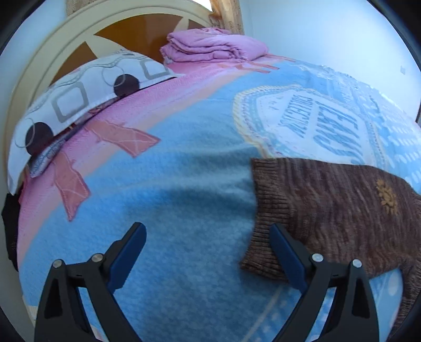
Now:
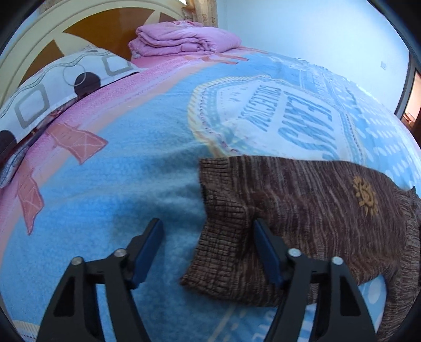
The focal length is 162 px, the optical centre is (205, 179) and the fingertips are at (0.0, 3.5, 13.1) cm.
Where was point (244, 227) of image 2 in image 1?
[289, 216]
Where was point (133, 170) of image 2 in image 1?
[191, 165]
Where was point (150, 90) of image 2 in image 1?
[192, 95]
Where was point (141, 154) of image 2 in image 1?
[197, 151]
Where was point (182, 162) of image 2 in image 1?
[236, 160]
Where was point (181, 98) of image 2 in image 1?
[224, 104]
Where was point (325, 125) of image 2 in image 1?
[352, 133]
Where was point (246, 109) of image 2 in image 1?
[284, 117]
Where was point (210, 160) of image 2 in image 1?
[261, 160]
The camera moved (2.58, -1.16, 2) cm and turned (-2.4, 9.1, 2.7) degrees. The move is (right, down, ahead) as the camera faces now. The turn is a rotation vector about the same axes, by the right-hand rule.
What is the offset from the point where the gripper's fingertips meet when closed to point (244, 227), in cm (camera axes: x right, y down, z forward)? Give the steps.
In image 1: (289, 216)
Lens distortion: large, but it has little effect on this depth
Corrected for the turn = (289, 216) rotated by (2.4, -9.1, -2.7) degrees = (259, 204)
Parallax in y = 204 - 227 = -23 px
Pixels from centre = 204 - 179 = 25 px
Depth = (focal length * move down - pixels from centre * move ahead) / parallax = (162 * (-1.16) - 25 * 2) / (-23) = (-187.92 - 50) / (-23) = -237.92 / (-23) = 10.3 cm
Right of the camera ≈ 2.6 cm
Down from the camera ≈ 3.2 cm
From the fingertips = (right, down, depth) - fingertips = (2.6, 3.2, 10.3) - (0.0, 3.5, 13.1) = (2.6, -0.3, -2.8) cm
Would the fingertips close on that exact spot? maybe
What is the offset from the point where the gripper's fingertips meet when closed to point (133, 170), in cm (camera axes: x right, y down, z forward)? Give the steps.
In image 1: (191, 165)
Lens distortion: too large to triangulate
Depth ≈ 13.9 cm
Right of the camera ≈ -6.7 cm
Down from the camera ≈ -0.8 cm
From the fingertips = (right, down, depth) - fingertips = (-6.7, -0.8, 13.9) - (0.0, 3.5, 13.1) = (-6.7, -4.3, 0.8) cm
Would the fingertips close on that exact spot? no
